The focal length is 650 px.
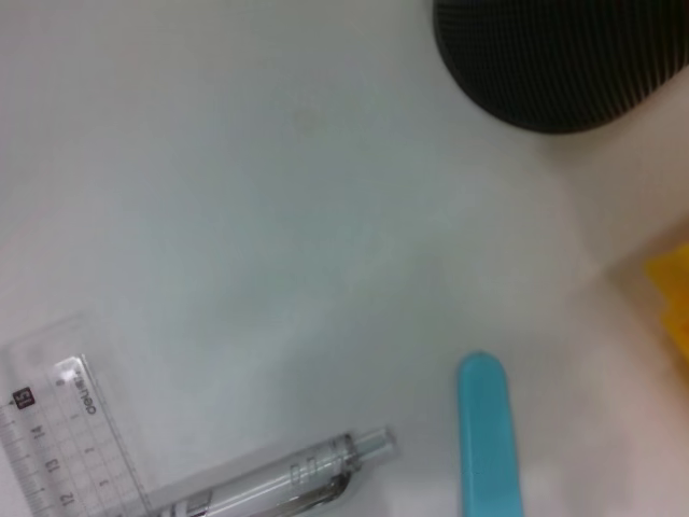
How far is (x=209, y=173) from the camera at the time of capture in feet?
0.679

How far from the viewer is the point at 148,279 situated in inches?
7.94

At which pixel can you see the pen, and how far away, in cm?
[270, 478], 19.3 cm

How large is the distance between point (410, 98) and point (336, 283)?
6.5 centimetres

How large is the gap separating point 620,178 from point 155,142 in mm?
149

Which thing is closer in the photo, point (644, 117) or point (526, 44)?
point (526, 44)

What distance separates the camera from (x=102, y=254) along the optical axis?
0.202 meters

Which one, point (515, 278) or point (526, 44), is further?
point (515, 278)

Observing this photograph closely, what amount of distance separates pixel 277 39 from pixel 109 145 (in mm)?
64

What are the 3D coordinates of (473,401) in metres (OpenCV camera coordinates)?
(0.036, 0.042, 0.196)

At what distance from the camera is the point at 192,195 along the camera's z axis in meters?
0.206

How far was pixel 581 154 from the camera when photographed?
8.34 inches

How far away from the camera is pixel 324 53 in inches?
8.41

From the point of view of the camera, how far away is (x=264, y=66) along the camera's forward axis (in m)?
0.212

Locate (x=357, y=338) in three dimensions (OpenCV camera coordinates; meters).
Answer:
(0.002, 0.024, 0.201)

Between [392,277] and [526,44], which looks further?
[392,277]

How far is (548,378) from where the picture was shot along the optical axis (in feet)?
0.662

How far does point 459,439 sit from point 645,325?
2.69 inches
